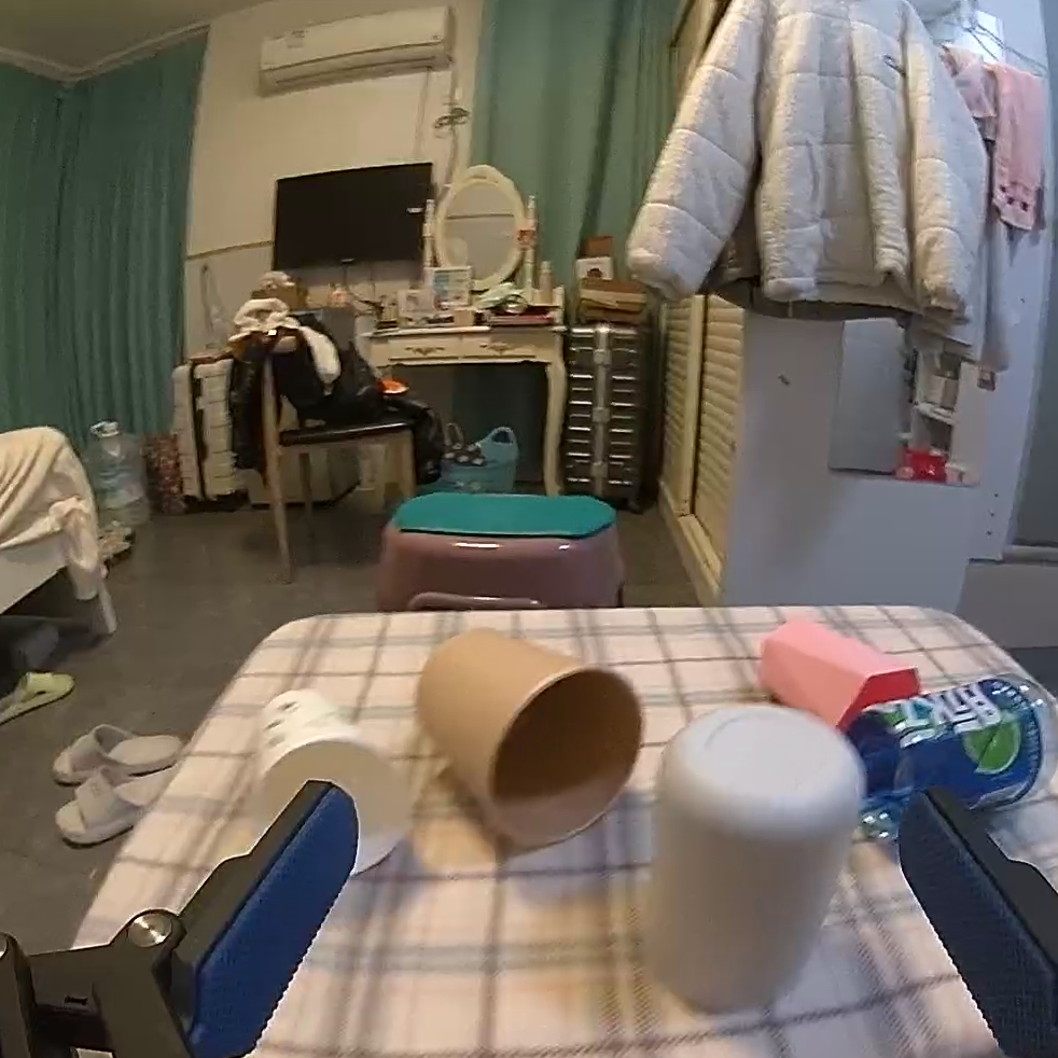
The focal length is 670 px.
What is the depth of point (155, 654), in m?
1.366
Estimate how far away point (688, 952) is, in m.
0.208
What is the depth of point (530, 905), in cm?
26.1
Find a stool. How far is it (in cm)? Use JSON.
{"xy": [449, 551], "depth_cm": 82.2}
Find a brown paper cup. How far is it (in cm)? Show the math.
Location: (540, 731)
Endpoints: (417, 705), (626, 781)
Span in pixels = √((626 − 417)² + (781 − 705)²) = 222 px
True span ≈ 11.0 cm
Depth = focal length × true span / span in pixels = 670 × 11.0 / 222 = 33.2 cm
